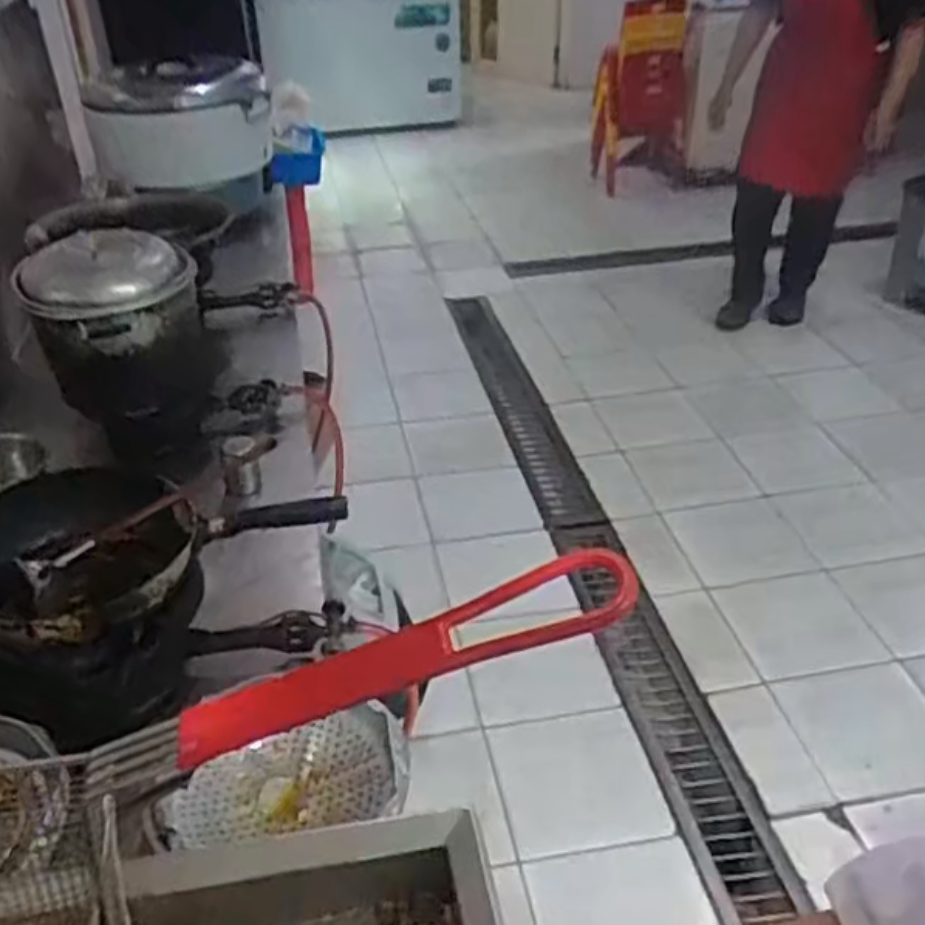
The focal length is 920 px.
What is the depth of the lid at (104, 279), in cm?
142.7
